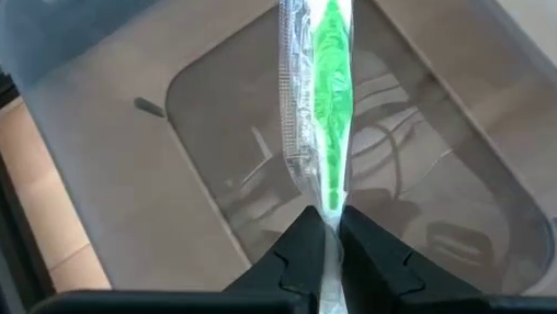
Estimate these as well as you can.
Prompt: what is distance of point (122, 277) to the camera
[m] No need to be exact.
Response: 0.16 m

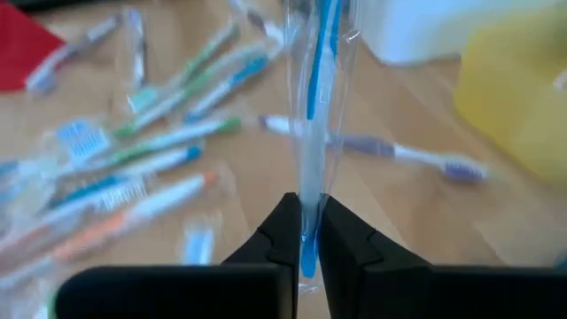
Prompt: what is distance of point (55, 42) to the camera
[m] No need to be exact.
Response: 0.36 m

